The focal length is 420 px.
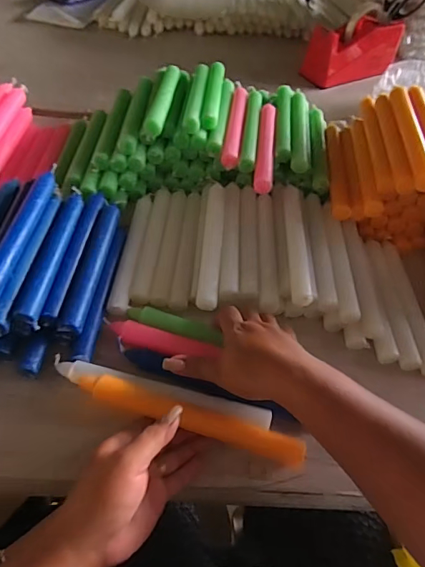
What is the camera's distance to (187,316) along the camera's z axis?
46.1cm

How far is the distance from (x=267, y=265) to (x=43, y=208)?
0.27 m

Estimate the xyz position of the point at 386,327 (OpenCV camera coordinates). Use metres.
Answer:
(0.194, 0.049, 0.463)

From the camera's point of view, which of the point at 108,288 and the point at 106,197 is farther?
the point at 106,197

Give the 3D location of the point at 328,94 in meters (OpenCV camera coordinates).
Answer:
(0.242, -0.392, 0.888)

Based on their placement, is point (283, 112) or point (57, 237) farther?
point (283, 112)

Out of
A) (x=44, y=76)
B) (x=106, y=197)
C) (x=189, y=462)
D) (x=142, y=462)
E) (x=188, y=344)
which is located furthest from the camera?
(x=44, y=76)

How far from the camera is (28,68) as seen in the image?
0.82 m

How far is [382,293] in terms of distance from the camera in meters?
0.51

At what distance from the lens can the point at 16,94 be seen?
0.68m

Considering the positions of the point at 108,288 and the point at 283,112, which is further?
the point at 283,112

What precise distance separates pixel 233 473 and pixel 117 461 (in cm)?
12.4

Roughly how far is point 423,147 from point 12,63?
2.462 feet

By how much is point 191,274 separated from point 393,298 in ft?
0.80

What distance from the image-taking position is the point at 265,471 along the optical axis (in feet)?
1.25

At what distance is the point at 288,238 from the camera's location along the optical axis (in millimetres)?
506

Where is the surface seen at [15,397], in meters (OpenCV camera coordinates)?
(-0.192, 0.111, 0.410)

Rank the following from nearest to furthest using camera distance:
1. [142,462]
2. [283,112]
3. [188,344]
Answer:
[142,462], [188,344], [283,112]

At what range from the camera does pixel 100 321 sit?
1.503 feet

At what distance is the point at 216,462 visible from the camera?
37.4 cm

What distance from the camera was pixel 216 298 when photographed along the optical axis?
0.46m

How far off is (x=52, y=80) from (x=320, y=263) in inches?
25.10

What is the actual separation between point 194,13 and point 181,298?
0.82m
